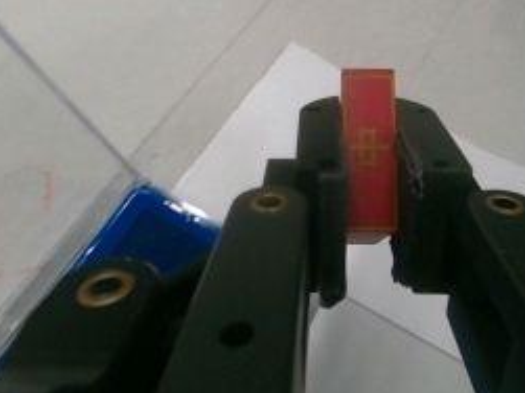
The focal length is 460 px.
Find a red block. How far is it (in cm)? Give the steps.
Position in the image: (369, 82)
Edge pixels: (367, 69), (372, 240)
Apparent size = √((372 − 367)² + (240 − 69)²) = 171 px
Physical size ≈ 4.0 cm
Distance = focal length × physical size ÷ apparent size = 460 × 4.0 ÷ 171 = 10.8 cm
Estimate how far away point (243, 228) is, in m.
0.073
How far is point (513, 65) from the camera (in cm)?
26.4
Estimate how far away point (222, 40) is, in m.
0.235
